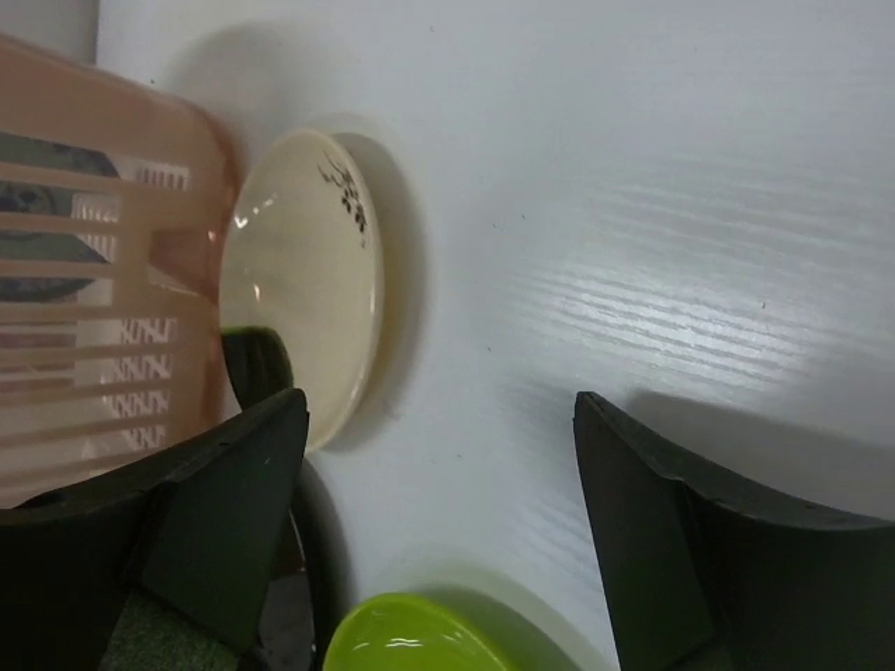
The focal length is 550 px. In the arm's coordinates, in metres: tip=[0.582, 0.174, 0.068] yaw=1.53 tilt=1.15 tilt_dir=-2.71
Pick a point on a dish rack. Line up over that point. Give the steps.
Dish rack: at (119, 188)
Where the gripper would land: (527, 398)
Offset right in the image ~ -0.202 m
Offset up in the image ~ 0.101 m
Image right, in the arm's axes = (cos(yaw), sin(yaw)) = (cos(1.53), sin(1.53)) = (0.041, 0.999)
Image up, in the arm's axes = (-sin(yaw), cos(yaw)) = (-0.999, 0.041)
Move = offset right * image right + offset up * image up = -0.202 * (0.041, 0.999) + 0.101 * (-0.999, 0.041) = (-0.109, -0.198) m
Goal = tip + move = (0.582, 0.174) + (-0.109, -0.198) = (0.473, -0.024) m
Length of the move = sqrt((-0.109)**2 + (-0.198)**2) = 0.226 m
Lined up already (within 0.02 m)? 0.226 >= 0.02, so no
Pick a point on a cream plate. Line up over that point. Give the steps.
Cream plate: at (302, 252)
Where the gripper would land: (527, 398)
Offset right in the image ~ -0.141 m
Offset up in the image ~ 0.069 m
Image right, in the arm's axes = (cos(yaw), sin(yaw)) = (cos(1.53), sin(1.53)) = (0.041, 0.999)
Image up, in the arm's axes = (-sin(yaw), cos(yaw)) = (-0.999, 0.041)
Move = offset right * image right + offset up * image up = -0.141 * (0.041, 0.999) + 0.069 * (-0.999, 0.041) = (-0.075, -0.138) m
Goal = tip + move = (0.582, 0.174) + (-0.075, -0.138) = (0.507, 0.036) m
Length of the move = sqrt((-0.075)**2 + (-0.138)**2) = 0.157 m
Lined up already (within 0.02 m)? 0.157 >= 0.02, so no
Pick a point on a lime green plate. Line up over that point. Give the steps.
Lime green plate: at (396, 632)
Where the gripper would land: (527, 398)
Offset right in the image ~ -0.061 m
Offset up in the image ~ -0.092 m
Image right, in the arm's axes = (cos(yaw), sin(yaw)) = (cos(1.53), sin(1.53)) = (0.041, 0.999)
Image up, in the arm's axes = (-sin(yaw), cos(yaw)) = (-0.999, 0.041)
Move = offset right * image right + offset up * image up = -0.061 * (0.041, 0.999) + (-0.092) * (-0.999, 0.041) = (0.089, -0.065) m
Goal = tip + move = (0.582, 0.174) + (0.089, -0.065) = (0.671, 0.109) m
Length of the move = sqrt(0.089**2 + (-0.065)**2) = 0.110 m
Lined up already (within 0.02 m)? 0.110 >= 0.02, so no
